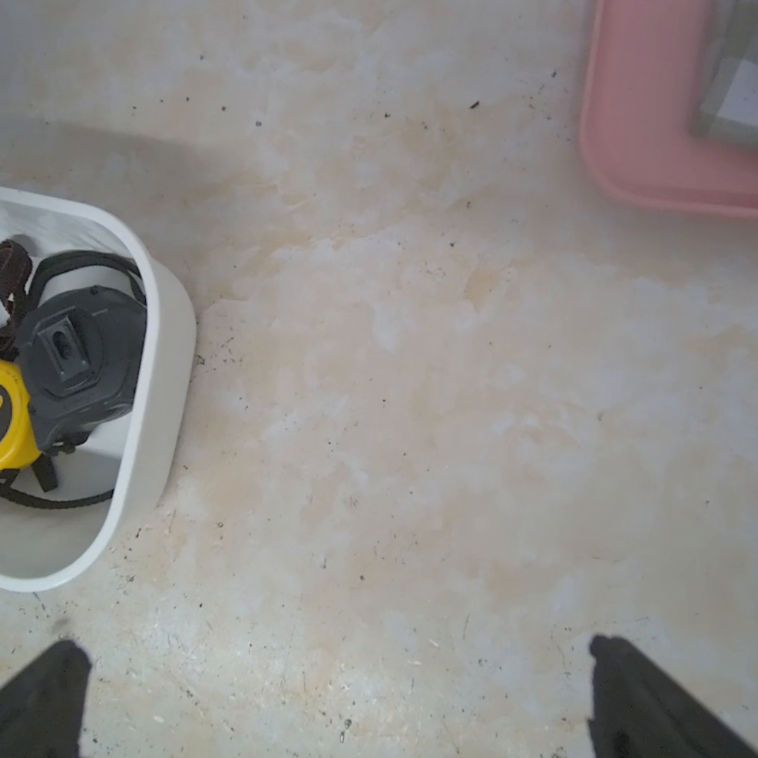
How far forward must the end effector still travel before its fingertips draw even with the pink tray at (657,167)? Give it in cm. Roughly is fine. Close to 20 centimeters.
State the up/down offset of the pink tray from the gripper's pointing line in the tool frame. Give it in cm. Roughly is fine. Move 5 centimeters up.
Checking alignment with the pink tray: does the arm go left or right? I'd say right.
